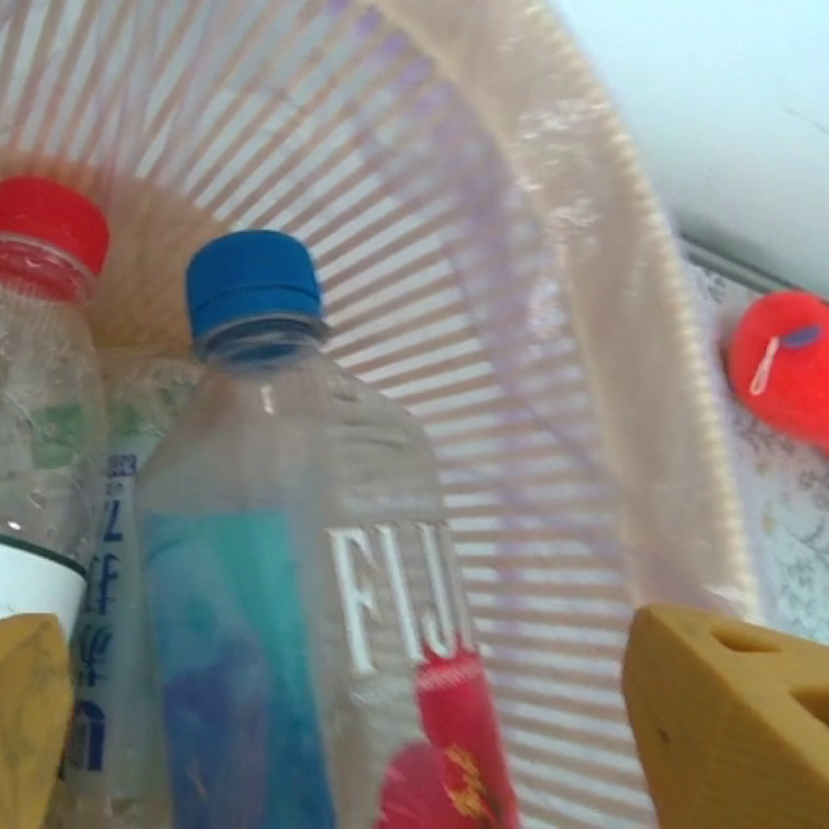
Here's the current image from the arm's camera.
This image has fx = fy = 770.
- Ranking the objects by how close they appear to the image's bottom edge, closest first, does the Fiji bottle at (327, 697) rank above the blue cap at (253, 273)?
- yes
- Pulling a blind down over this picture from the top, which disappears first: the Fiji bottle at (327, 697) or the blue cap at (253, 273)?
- the blue cap
